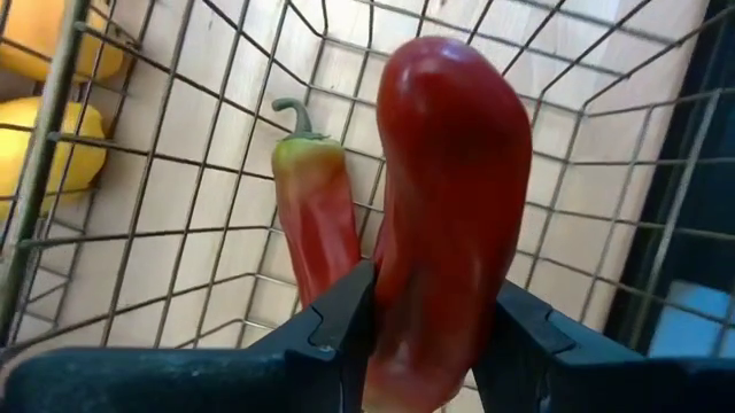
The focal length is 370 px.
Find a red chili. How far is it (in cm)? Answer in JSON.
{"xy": [310, 168], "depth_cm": 18.9}
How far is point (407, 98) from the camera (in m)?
0.063
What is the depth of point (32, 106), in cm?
19.0
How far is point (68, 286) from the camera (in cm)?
22.7
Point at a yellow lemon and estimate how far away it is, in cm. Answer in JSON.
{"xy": [18, 110], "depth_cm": 18.9}
